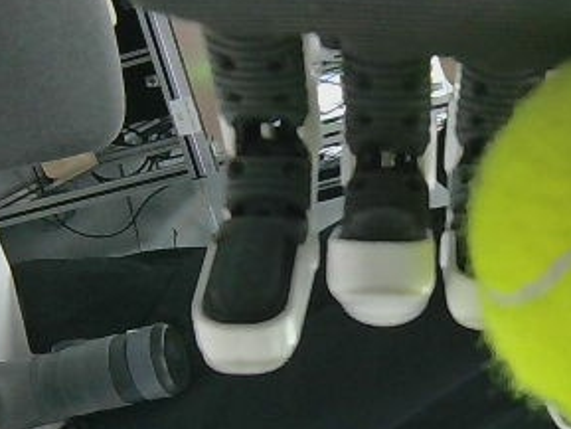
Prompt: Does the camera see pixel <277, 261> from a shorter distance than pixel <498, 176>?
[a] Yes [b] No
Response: b

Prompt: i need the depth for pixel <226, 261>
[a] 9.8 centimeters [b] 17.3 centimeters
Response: b

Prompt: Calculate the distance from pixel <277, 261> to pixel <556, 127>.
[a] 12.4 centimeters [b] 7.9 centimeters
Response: b

